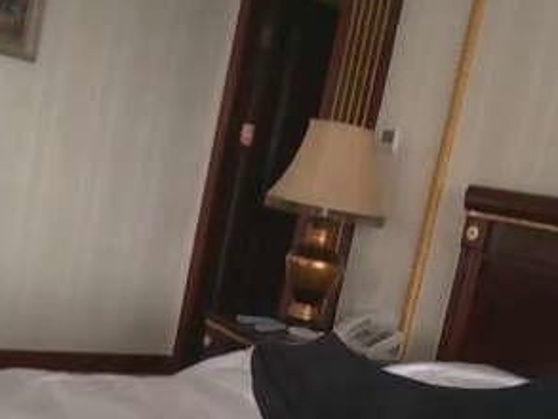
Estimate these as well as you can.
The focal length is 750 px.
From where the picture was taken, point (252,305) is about 12.6 ft away.
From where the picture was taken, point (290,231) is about 12.6 ft away.
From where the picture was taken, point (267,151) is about 12.4 ft away.
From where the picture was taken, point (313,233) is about 8.8 ft away.
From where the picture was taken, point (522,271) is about 7.3 ft away.
